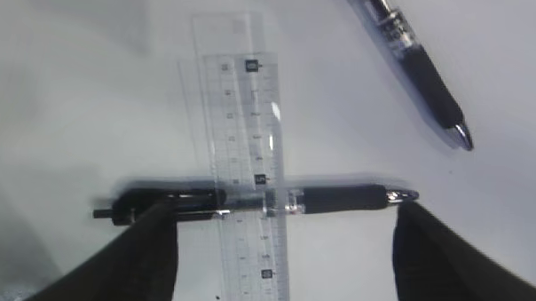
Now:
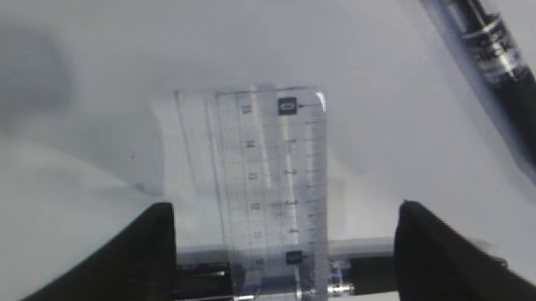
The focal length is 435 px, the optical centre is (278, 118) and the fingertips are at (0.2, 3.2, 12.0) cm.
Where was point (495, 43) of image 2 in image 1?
[395, 28]
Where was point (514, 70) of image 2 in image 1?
[410, 47]
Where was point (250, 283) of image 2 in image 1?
[230, 202]
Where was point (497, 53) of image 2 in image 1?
[397, 35]
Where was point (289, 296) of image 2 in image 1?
[258, 211]
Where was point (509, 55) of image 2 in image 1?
[406, 37]
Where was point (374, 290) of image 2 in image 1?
[321, 211]
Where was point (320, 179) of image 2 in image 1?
[276, 120]
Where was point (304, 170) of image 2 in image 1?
[265, 113]
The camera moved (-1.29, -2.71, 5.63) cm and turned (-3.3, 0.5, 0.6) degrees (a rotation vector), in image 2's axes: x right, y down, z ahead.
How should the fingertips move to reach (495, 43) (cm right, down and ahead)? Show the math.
In image 1: (395, 28)
Lens distortion: small
Corrected for the turn = (395, 28) rotated by (3.3, -0.5, -0.6) degrees = (391, 1)
Parallax in x = 391 − 495 = -104 px
Pixels from centre = 391 − 278 = 113 px
Depth = (focal length × move right − pixels from centre × move ahead) / parallax = (435 × (-1.29) − 113 × 5.63) / (-104) = (-561.15 − 636.19) / (-104) = -1197.34 / (-104) = 11.5 cm
Right of the camera = (x − centre x) × depth / focal length = (495 − 278) × 11.5 / 435 = 5.7 cm
Down from the camera = (y − centre y) × depth / focal length = (43 − 118) × 11.5 / 435 = -2.0 cm
From the fingertips = (right, down, depth) − fingertips = (5.7, -2.0, 11.5) − (0.2, 3.2, 12.0) = (5.5, -5.2, -0.5) cm
Would closing now pinch that exact spot? no
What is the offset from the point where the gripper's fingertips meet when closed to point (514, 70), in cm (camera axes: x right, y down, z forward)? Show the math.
In image 1: (410, 47)
Lens distortion: small
Corrected for the turn = (410, 47) rotated by (3.3, -0.5, -0.6) degrees = (406, 20)
Parallax in x = 406 − 514 = -108 px
Pixels from centre = 406 − 278 = 128 px
Depth = (focal length × move right − pixels from centre × move ahead) / parallax = (435 × (-1.29) − 128 × 5.63) / (-108) = (-561.15 − 720.64) / (-108) = -1281.79 / (-108) = 11.9 cm
Right of the camera = (x − centre x) × depth / focal length = (514 − 278) × 11.9 / 435 = 6.5 cm
Down from the camera = (y − centre y) × depth / focal length = (70 − 118) × 11.9 / 435 = -1.3 cm
From the fingertips = (right, down, depth) − fingertips = (6.5, -1.3, 11.9) − (0.2, 3.2, 12.0) = (6.3, -4.5, -0.1) cm
Would closing now pinch that exact spot? no
